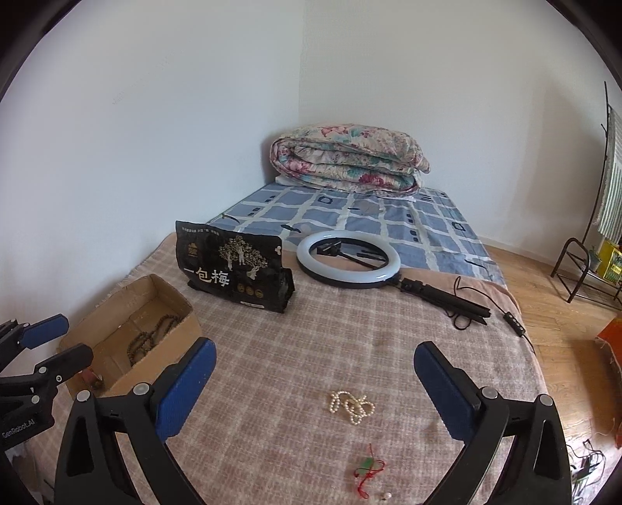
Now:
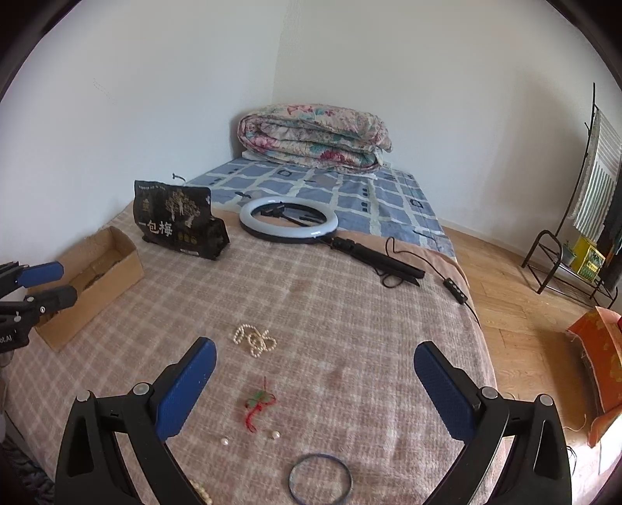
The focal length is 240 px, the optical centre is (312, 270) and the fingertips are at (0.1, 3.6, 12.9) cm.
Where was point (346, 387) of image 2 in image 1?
[443, 439]
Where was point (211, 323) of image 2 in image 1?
[300, 392]
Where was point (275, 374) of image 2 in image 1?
[378, 439]
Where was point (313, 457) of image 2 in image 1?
out of view
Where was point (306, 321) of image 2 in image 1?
[398, 378]
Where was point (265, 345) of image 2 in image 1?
[364, 411]
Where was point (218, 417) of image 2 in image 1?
[328, 491]
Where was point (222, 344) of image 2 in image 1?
[318, 415]
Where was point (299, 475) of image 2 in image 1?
out of view
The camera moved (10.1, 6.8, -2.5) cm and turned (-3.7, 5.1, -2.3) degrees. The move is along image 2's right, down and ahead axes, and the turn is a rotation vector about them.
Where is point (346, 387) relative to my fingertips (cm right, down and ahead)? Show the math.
Same point in image 1: (443, 439)
Lens distortion: too large to triangulate
Depth by eye ≈ 28.0 cm
Right of the camera ≈ 4.4 cm
Down from the camera ≈ 15.2 cm
Offset = (right, down, depth) - fingertips = (4.4, 15.2, 28.0) - (0.1, 3.6, 12.9) = (4.3, 11.6, 15.1) cm
Is that point where the fingertips would close? no
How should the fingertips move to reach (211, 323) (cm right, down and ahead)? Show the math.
Same point in image 1: (300, 392)
Lens distortion: too large to triangulate
Depth by eye ≈ 33.0 cm
Right of the camera ≈ -15.1 cm
Down from the camera ≈ 8.0 cm
Offset = (right, down, depth) - fingertips = (-15.1, 8.0, 33.0) - (0.1, 3.6, 12.9) = (-15.2, 4.4, 20.1) cm
Is that point where the fingertips would close? no
